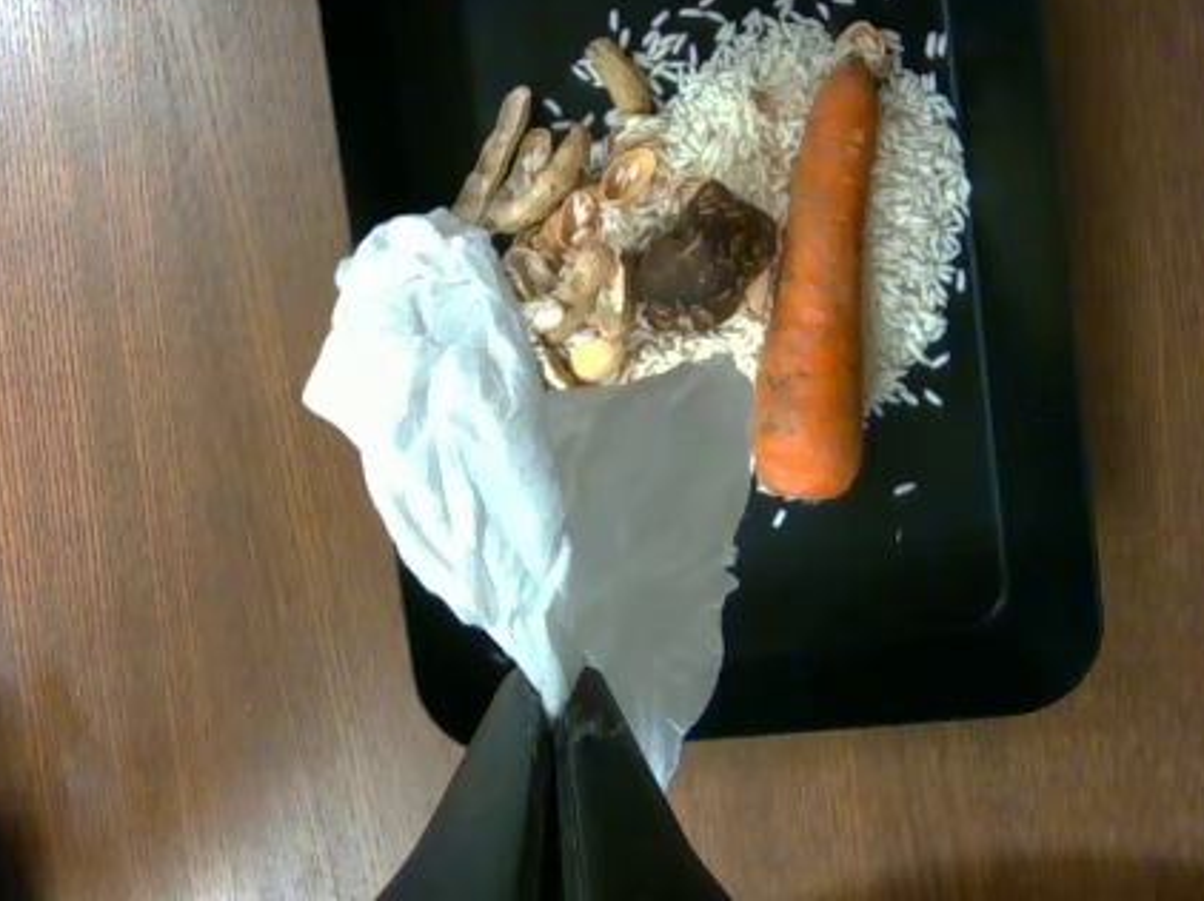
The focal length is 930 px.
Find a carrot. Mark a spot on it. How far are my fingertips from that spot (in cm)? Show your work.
Where the fingertips would meet: at (554, 717), depth ≈ 9.5 cm
Carrot: at (811, 369), depth ≈ 25.1 cm
Forward = object depth - fingertip depth = 25.1 - 9.5 = 15.6 cm
Right of the fingertips ≈ 6.8 cm
Down from the fingertips ≈ -3.9 cm
Distance = √(forward² + right² + down²) = √(15.6² + 6.8² + (-3.9)²) = 17.5 cm
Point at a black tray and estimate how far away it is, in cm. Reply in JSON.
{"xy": [914, 605], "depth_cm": 28.4}
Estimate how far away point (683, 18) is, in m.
0.277
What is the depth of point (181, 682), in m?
0.312
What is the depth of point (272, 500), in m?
0.305
